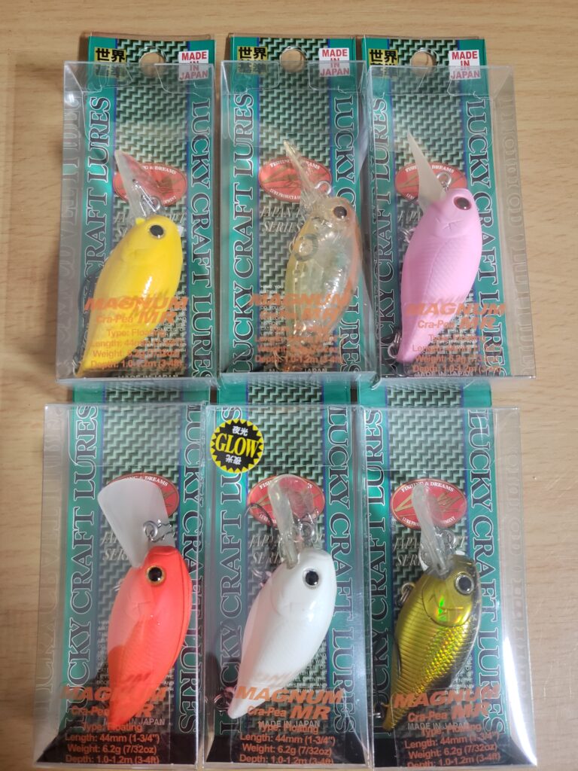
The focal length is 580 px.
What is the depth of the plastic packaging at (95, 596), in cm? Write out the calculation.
Endpoints: (126, 402), (119, 767)
Physical size ≈ 8.6 cm
Size in pixels = √((126 - 119)² + (767 - 402)²) = 365 px
Distance from the camera = focal length × physical size / size in pixels = 580 × 8.6 / 365 = 13.7 cm
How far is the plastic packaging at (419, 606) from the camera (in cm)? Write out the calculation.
Endpoints: (441, 408), (456, 767)
Physical size ≈ 8.5 cm
Size in pixels = √((456 - 441)² + (767 - 408)²) = 359 px
Distance from the camera = focal length × physical size / size in pixels = 580 × 8.5 / 359 = 13.7 cm
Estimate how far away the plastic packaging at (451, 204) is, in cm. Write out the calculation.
Endpoints: (441, 66), (455, 376)
Physical size ≈ 7.8 cm
Size in pixels = √((455 - 441)² + (376 - 66)²) = 310 px
Distance from the camera = focal length × physical size / size in pixels = 580 × 7.8 / 310 = 14.6 cm
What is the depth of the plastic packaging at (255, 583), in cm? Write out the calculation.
Endpoints: (285, 406), (285, 764)
Physical size ≈ 8.4 cm
Size in pixels = 764 - 406 = 358 px
Distance from the camera = focal length × physical size / size in pixels = 580 × 8.4 / 358 = 13.6 cm
